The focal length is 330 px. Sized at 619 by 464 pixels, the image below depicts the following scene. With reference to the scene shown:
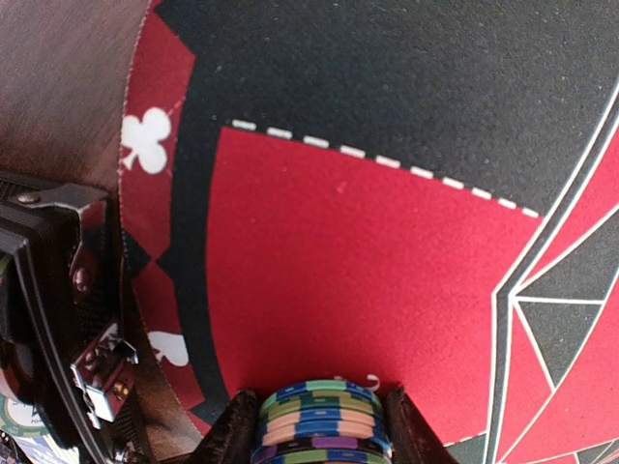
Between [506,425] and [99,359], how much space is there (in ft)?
0.463

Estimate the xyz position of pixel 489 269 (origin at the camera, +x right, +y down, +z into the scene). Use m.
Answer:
(0.042, 0.007, 0.073)

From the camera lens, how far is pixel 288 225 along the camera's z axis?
7.1cm

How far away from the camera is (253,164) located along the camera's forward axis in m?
0.066

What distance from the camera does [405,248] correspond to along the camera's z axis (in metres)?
0.072

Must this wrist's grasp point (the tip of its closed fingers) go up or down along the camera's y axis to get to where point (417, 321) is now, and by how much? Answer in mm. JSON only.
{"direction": "up", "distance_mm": 32}

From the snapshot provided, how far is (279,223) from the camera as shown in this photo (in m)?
0.071

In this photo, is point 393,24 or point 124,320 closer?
point 393,24

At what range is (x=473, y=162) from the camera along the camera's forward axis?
0.063 m

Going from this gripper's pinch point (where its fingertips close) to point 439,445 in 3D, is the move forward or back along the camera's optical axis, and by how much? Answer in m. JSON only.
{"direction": "back", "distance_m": 0.033}

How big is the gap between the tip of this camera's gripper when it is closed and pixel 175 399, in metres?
0.053

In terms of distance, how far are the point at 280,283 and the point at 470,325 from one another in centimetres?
5.2

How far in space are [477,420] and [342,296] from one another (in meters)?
0.077

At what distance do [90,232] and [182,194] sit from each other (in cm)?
2.4

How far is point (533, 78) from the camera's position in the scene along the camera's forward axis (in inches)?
2.16

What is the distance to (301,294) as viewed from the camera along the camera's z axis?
0.254 ft

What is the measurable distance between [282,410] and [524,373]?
0.079 metres

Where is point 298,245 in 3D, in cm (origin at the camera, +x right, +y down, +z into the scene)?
(-0.5, 0.1, 7.2)

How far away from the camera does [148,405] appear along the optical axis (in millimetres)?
103

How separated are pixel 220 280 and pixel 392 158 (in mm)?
49

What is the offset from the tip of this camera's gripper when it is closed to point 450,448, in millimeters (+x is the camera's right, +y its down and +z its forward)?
(51, 30, 11)

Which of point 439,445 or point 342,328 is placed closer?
point 439,445

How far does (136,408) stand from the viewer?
100 millimetres

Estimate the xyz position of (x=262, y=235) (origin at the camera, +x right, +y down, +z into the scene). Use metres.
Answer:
(-0.013, -0.001, 0.072)

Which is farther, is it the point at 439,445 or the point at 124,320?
the point at 124,320
